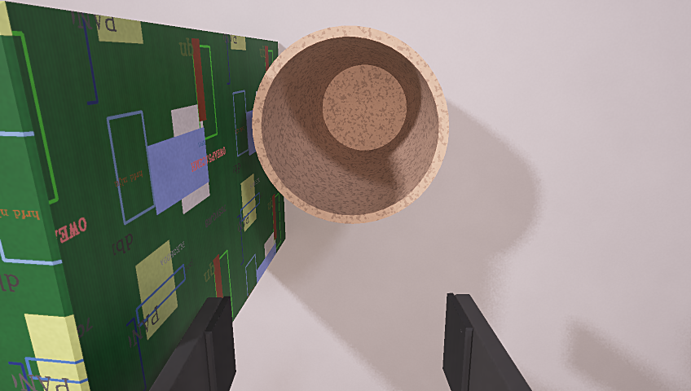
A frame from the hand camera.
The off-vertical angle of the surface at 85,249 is 0°.
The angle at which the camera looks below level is 71°.
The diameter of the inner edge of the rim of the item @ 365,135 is 5 centimetres.
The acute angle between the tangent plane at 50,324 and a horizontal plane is 0°.
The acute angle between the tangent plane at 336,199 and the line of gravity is 4°.
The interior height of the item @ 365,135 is 6 centimetres.
